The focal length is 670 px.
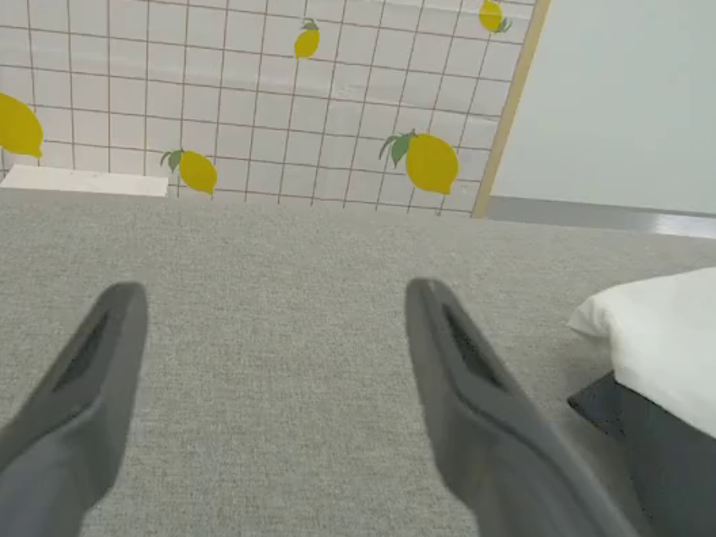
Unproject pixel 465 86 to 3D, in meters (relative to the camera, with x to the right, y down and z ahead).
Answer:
(0.141, -0.249, 0.923)

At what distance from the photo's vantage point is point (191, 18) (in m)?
0.808

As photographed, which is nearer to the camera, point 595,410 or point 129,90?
point 595,410

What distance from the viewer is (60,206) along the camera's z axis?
1.242ft

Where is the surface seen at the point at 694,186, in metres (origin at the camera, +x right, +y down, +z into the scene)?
(0.600, -0.151, 1.296)

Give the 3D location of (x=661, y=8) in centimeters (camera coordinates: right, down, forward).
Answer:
(46.7, -40.8, 110.3)

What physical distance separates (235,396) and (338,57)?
0.690 metres

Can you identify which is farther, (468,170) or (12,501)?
(468,170)

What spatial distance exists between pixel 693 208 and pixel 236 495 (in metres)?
1.290

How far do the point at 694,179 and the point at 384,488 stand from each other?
122.5 cm

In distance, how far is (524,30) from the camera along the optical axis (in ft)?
2.942

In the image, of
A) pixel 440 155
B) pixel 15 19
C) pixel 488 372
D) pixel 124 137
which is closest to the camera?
pixel 488 372

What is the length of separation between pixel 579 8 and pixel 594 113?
0.595 ft

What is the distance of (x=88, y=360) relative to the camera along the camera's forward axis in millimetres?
86

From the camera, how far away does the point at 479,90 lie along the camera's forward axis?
929 mm

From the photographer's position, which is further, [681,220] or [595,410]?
[681,220]

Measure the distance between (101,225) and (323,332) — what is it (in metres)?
0.152

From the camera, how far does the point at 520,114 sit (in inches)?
45.54

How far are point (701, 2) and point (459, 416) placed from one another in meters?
1.231

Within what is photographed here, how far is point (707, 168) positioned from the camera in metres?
1.281

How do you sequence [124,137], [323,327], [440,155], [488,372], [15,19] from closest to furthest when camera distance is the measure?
[488,372], [323,327], [15,19], [124,137], [440,155]

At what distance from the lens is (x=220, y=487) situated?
227 millimetres

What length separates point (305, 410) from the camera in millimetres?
267
